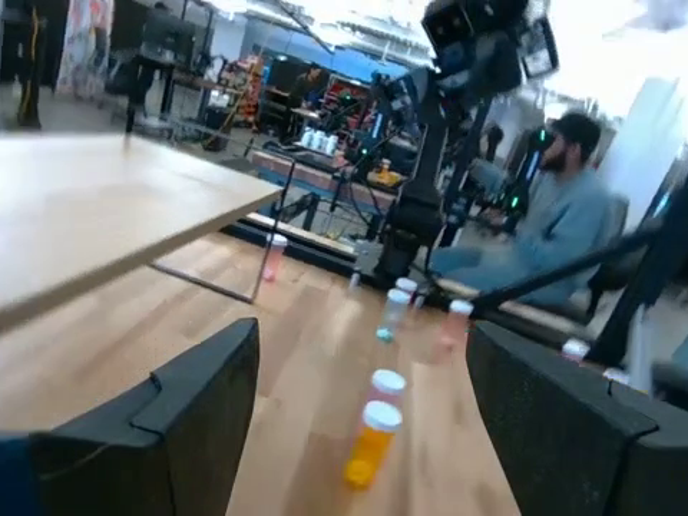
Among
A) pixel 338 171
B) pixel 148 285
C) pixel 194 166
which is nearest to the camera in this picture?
pixel 194 166

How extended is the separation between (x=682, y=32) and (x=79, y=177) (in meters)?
4.71

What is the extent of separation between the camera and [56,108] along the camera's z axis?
424.9 centimetres

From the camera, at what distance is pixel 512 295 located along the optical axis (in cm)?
74.1

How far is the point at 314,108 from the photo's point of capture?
14.004 feet

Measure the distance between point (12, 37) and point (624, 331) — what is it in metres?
4.81

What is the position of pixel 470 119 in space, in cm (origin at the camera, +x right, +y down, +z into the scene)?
(15.4, -16.9, 57.2)

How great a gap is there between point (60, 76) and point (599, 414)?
522.3 cm

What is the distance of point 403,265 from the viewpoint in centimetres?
75.4

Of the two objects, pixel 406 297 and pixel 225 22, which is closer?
pixel 406 297

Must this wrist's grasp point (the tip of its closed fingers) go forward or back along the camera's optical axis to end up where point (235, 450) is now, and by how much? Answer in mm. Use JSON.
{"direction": "back", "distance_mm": 24}

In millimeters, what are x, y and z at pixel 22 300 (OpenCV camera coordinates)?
(-122, 16, 171)

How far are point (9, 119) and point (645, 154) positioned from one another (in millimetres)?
5434

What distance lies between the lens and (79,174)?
13.17 inches

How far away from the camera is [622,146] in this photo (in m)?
4.00

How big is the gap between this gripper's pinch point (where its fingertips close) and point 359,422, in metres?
0.33

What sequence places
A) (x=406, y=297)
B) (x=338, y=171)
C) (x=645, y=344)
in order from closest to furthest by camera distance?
1. (x=406, y=297)
2. (x=645, y=344)
3. (x=338, y=171)

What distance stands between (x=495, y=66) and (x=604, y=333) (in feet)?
1.52

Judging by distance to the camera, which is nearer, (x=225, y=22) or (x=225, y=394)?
(x=225, y=394)

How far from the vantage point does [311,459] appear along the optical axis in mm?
354

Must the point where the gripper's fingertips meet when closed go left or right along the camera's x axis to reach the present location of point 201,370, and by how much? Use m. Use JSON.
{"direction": "left", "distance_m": 0.030}

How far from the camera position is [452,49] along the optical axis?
533 millimetres

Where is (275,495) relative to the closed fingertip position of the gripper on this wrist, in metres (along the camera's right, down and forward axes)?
(-0.053, 0.142, 0.202)

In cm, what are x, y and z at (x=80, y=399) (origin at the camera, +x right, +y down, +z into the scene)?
(-19.5, 10.4, 33.4)

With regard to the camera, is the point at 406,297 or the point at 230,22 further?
the point at 230,22

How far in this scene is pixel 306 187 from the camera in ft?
6.00

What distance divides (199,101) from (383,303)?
4.11m
